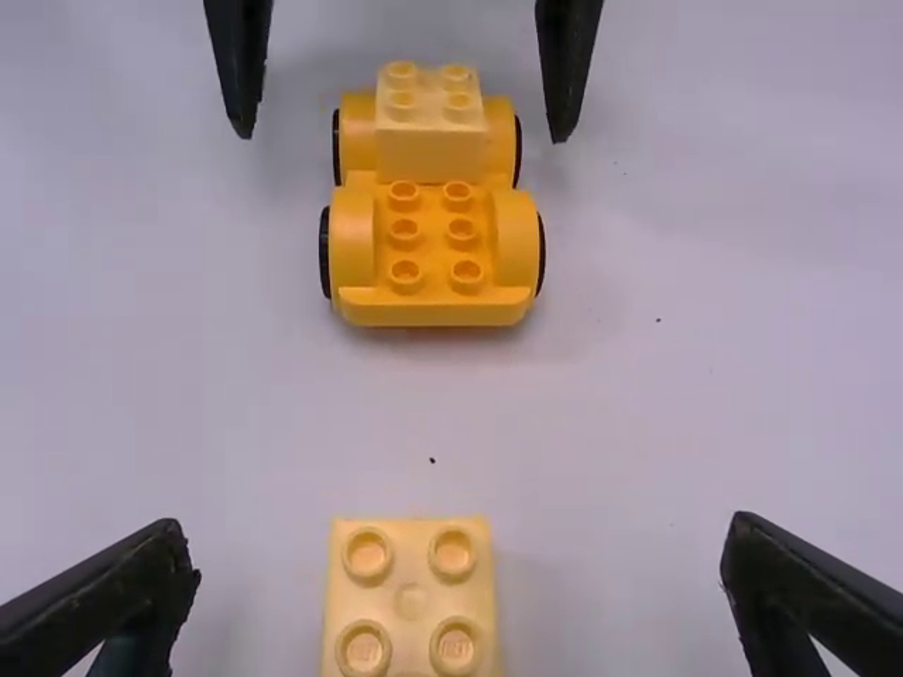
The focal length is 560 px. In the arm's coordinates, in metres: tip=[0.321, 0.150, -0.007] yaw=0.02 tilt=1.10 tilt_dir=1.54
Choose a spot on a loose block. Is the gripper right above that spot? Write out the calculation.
Loose block: at (409, 600)
Going straight down, the gripper lands at: (451, 566)
Gap right in the image ≈ -0.007 m
Gap up in the image ≈ -0.006 m
Image right, in the arm's axes = (cos(yaw), sin(yaw)) = (cos(0.02), sin(0.02)) = (1.000, 0.020)
Image up, in the arm's axes = (-sin(yaw), cos(yaw)) = (-0.020, 1.000)
Move = gap right × image right + gap up × image up = -0.007 × (1.000, 0.020) + (-0.006) × (-0.020, 1.000) = (-0.007, -0.006) m
New position = tip + move = (0.321, 0.150) + (-0.007, -0.006) = (0.314, 0.144) m
Length of the move = √((-0.007)² + (-0.006)²) = 0.009 m
Lined up (within 0.02 m)? 0.009 < 0.02, so yes
